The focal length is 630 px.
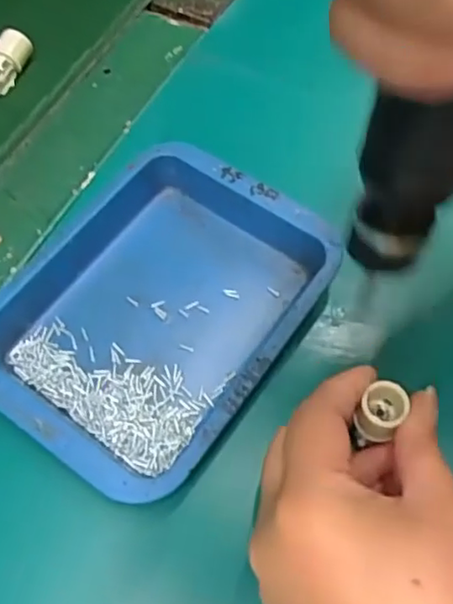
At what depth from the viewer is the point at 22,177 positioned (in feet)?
1.140

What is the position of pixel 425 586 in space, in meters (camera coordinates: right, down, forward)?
(0.058, 0.083, 0.186)

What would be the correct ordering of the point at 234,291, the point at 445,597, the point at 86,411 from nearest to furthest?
the point at 445,597 < the point at 86,411 < the point at 234,291

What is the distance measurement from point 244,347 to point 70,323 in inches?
3.35

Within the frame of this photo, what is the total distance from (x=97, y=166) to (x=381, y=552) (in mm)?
251

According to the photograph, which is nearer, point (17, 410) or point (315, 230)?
point (17, 410)

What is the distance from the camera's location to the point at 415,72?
13.6cm

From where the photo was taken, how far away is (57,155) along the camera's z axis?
35.3 cm

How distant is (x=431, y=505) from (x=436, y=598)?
3.2 cm

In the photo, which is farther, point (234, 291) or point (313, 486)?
point (234, 291)

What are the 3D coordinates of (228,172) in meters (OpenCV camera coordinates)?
(0.001, -0.066, 0.317)

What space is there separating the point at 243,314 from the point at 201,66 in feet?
0.554

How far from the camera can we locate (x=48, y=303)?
0.310 metres

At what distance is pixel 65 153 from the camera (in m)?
0.355

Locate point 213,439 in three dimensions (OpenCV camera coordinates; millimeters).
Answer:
(-5, 56, 259)

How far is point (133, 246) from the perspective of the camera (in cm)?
32.5

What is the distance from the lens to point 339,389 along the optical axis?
24.0cm

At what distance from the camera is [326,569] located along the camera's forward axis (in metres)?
0.189

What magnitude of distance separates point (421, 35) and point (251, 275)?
19.3cm

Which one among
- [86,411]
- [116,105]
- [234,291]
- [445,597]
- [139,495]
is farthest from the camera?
[116,105]

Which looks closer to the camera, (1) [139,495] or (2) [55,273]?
(1) [139,495]

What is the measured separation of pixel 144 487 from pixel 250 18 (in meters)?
0.305

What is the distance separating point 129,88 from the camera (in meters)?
0.379
